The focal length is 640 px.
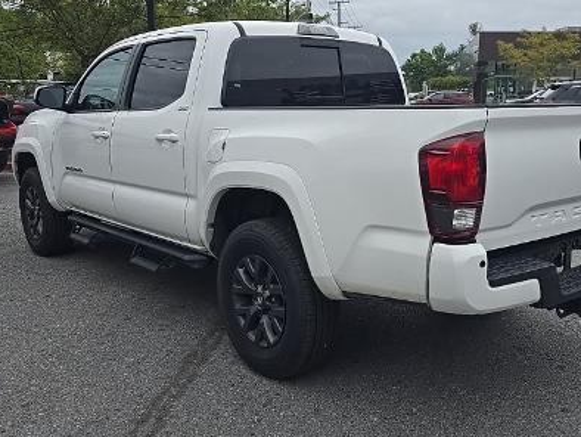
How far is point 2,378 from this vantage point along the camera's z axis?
3683 millimetres

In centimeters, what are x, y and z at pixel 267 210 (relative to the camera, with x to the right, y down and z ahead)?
(-13, -5, 366)

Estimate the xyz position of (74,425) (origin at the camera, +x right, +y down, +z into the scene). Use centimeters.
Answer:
(-101, 98, 314)

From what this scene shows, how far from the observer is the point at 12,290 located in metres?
5.27

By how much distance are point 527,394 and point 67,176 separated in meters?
4.03

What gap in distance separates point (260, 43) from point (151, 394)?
2176 millimetres

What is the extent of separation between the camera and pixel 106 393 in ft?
11.4

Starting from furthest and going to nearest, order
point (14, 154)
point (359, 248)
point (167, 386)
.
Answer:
point (14, 154) → point (167, 386) → point (359, 248)

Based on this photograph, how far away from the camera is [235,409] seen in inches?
128

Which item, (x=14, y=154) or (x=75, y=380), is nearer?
(x=75, y=380)

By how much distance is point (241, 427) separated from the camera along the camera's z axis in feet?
10.1

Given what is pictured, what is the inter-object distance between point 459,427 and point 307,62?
96.8 inches

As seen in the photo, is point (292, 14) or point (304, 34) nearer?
point (304, 34)

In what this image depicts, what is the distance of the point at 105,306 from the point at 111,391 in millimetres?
1440

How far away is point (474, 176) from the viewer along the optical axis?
2.52 m

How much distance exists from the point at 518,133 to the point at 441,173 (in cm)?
43

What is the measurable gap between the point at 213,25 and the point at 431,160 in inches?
83.8

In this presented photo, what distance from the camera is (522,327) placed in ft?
13.6

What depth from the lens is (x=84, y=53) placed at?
42.8 ft

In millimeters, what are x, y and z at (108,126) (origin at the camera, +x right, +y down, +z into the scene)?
(-1316, -672, 4790)

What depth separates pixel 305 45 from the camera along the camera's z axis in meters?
4.21

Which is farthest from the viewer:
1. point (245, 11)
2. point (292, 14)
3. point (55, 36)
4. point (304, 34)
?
point (292, 14)

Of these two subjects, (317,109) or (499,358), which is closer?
(317,109)
